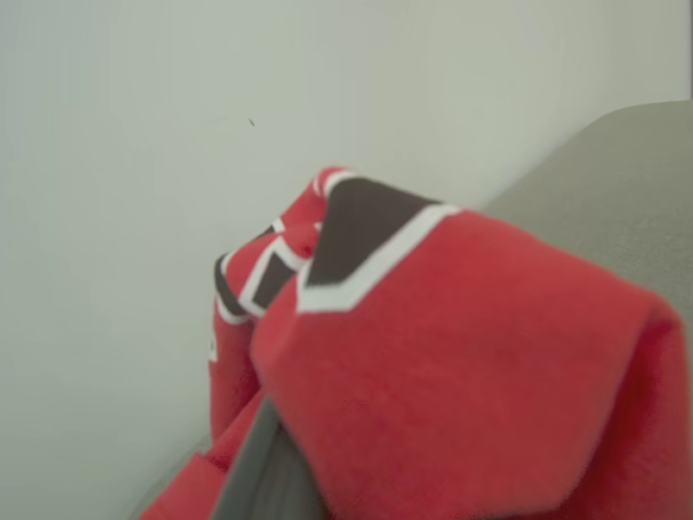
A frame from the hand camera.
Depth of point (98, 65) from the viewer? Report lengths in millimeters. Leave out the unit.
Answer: 321
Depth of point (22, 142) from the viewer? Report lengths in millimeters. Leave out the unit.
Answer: 310
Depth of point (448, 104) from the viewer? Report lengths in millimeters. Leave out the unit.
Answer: 552
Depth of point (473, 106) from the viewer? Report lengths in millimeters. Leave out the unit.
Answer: 581
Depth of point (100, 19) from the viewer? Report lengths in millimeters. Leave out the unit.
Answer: 310
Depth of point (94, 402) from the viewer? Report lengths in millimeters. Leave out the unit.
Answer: 421
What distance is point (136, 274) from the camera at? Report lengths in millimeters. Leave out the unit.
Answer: 400
